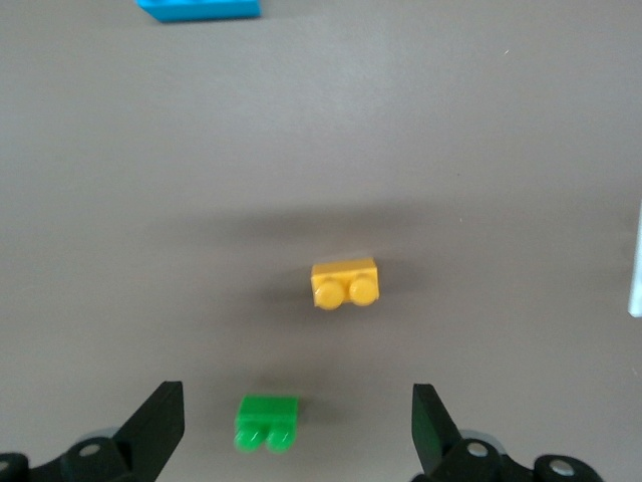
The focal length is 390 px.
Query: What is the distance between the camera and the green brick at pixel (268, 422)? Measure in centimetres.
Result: 40.9 centimetres.
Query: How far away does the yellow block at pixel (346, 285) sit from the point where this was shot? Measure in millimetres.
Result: 370 millimetres.
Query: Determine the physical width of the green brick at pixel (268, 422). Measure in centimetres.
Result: 6.6 centimetres.
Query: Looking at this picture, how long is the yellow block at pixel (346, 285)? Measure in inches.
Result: 2.4 inches.
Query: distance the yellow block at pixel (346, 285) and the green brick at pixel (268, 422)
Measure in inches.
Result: 6.8 inches.
